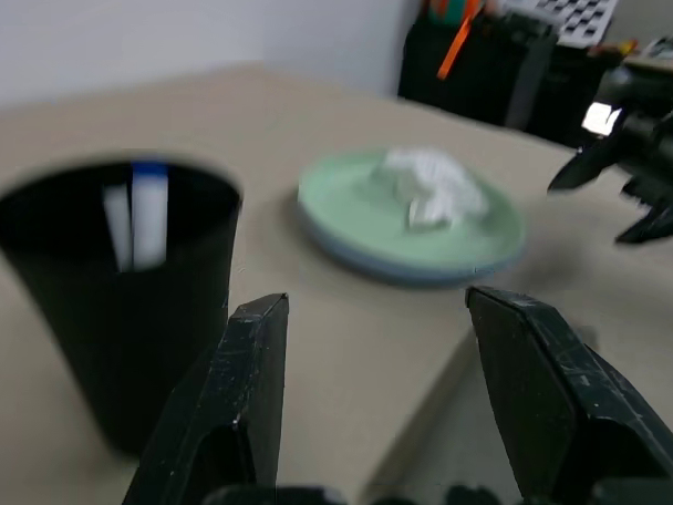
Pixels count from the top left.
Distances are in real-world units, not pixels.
How far are the spot at (470, 290) and the spot at (242, 394) from each other? Round it.
7cm
How far are the spot at (549, 392) and the spot at (399, 205) from each other? Round it.
35cm
How far are the spot at (515, 364) and the spot at (317, 261) from each other? Round it.
26cm
How far is the spot at (549, 392) from me, looking through this camera? Round it.
7cm
Estimate how far from the lens the spot at (399, 205) is. Round it.
41cm
